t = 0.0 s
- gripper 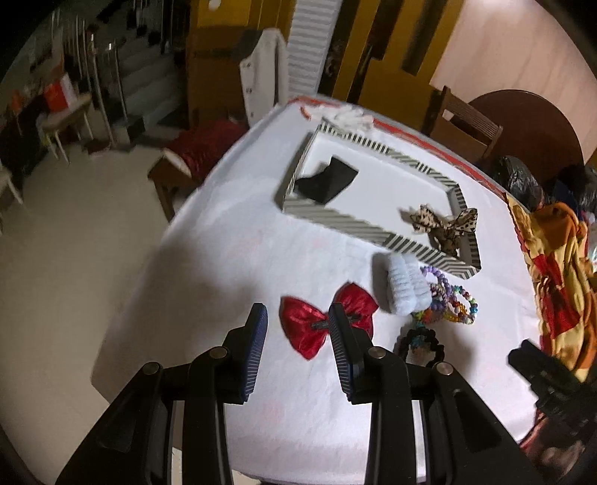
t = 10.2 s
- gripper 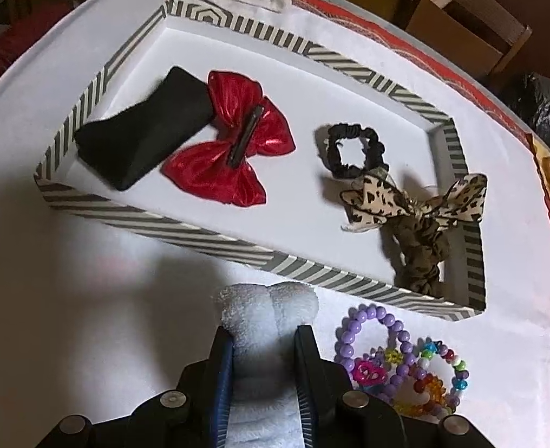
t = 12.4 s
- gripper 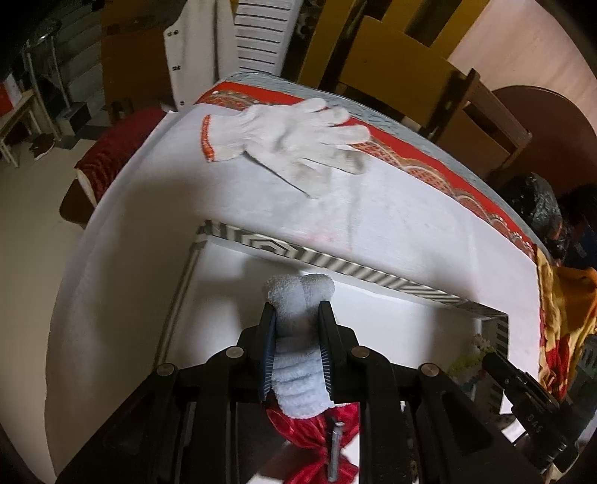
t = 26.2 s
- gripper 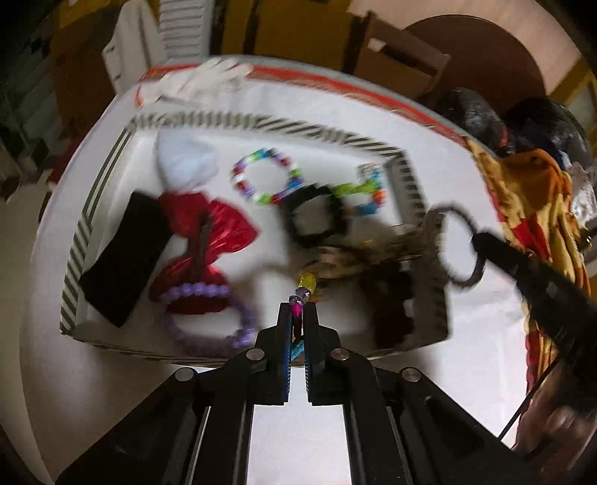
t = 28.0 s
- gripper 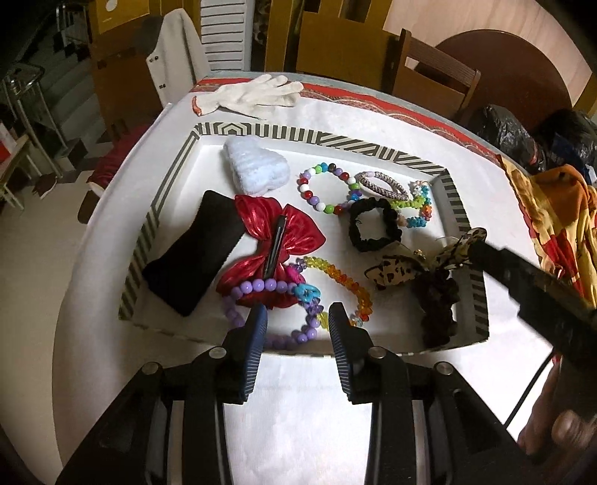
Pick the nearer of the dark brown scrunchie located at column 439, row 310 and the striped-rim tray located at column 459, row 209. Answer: the dark brown scrunchie
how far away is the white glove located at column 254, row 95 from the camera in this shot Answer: 31.1 centimetres
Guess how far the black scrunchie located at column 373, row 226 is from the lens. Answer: 23.4 centimetres
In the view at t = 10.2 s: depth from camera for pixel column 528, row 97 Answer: 68.7 centimetres
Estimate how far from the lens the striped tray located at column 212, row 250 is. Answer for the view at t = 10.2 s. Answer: 19.4 centimetres
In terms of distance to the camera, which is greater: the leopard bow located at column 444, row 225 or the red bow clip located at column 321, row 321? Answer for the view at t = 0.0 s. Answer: the leopard bow
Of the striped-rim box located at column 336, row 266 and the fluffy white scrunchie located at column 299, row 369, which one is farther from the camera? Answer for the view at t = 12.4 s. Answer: the striped-rim box
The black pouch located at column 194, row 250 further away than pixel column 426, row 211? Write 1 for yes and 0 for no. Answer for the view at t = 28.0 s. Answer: 0
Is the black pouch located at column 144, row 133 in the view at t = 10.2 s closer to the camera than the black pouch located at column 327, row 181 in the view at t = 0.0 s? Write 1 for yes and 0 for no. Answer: 1
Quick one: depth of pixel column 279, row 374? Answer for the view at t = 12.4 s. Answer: 10.1 centimetres
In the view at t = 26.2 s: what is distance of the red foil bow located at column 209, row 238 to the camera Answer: 16.6 centimetres
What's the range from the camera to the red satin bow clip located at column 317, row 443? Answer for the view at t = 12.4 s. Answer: 11.0 centimetres
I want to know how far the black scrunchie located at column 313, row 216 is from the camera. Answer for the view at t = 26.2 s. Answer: 21.9 centimetres
